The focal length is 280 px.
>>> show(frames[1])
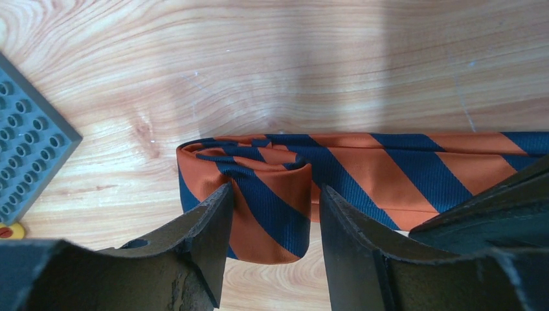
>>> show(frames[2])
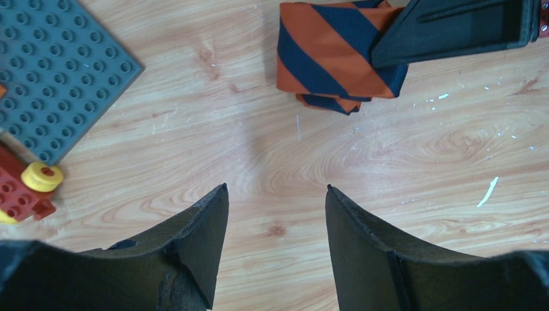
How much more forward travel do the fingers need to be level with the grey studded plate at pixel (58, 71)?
4.8 inches

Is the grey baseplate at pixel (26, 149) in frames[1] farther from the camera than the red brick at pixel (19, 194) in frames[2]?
No

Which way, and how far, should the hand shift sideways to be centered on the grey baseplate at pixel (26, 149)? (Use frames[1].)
7.4 inches left

